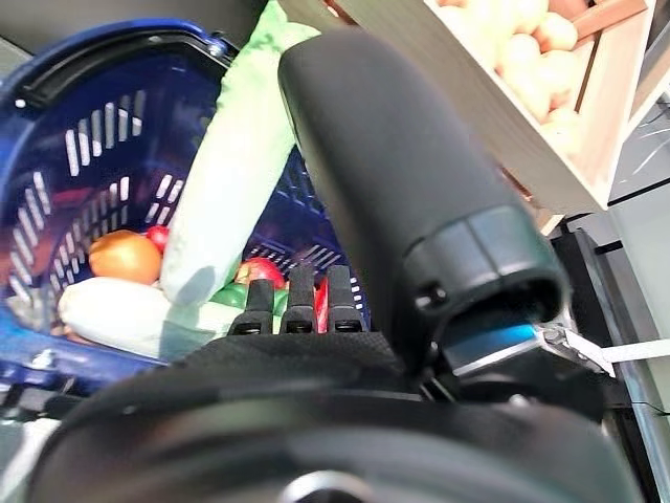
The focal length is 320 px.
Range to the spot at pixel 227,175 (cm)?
Around 28.7cm.
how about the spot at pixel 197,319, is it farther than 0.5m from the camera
Nope.
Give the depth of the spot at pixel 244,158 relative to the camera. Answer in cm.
Around 28.2cm.
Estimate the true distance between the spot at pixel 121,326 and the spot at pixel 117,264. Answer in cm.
Around 10.1cm.
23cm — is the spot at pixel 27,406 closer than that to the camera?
Yep.
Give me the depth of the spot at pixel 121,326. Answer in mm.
Around 319mm.
